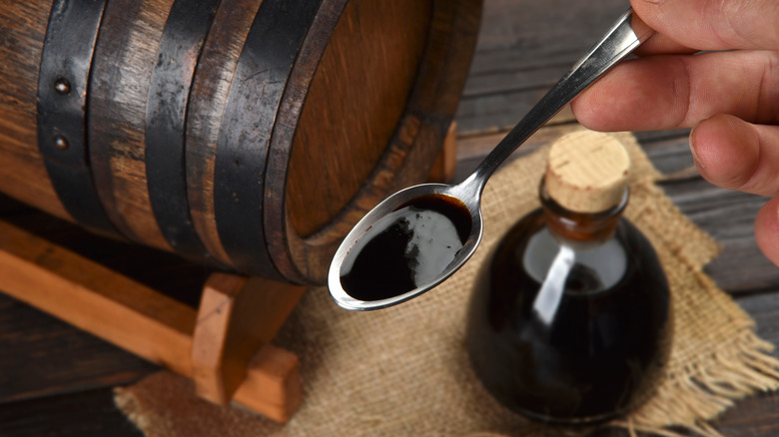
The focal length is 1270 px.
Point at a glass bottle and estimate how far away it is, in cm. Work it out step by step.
Position in the image: (572, 296)
Edges: (558, 420), (592, 133)
Apparent size = sqrt((592 - 558)**2 + (420 - 133)**2) = 289 px
Real size ~ 8.8 cm
Depth = focal length * real size / apparent size = 1270 * 8.8 / 289 = 38.7 cm
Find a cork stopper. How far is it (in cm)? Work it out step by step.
Position in the image: (587, 172)
Edges: (545, 180), (629, 163)
Apparent size = sqrt((629 - 545)**2 + (180 - 163)**2) = 86 px
Real size ~ 2.4 cm
Depth = focal length * real size / apparent size = 1270 * 2.4 / 86 = 35.4 cm
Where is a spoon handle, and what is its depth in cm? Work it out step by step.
Position in the image: (565, 91)
Edges: (461, 187), (639, 19)
Apparent size = sqrt((639 - 461)**2 + (187 - 19)**2) = 245 px
Real size ~ 6.5 cm
Depth = focal length * real size / apparent size = 1270 * 6.5 / 245 = 33.7 cm
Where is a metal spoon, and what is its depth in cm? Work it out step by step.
Position in the image: (477, 181)
Edges: (340, 303), (642, 22)
Apparent size = sqrt((642 - 340)**2 + (303 - 22)**2) = 413 px
Real size ~ 11.1 cm
Depth = focal length * real size / apparent size = 1270 * 11.1 / 413 = 34.1 cm
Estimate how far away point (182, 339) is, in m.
0.417
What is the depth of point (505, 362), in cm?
40.1
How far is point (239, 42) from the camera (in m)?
0.345
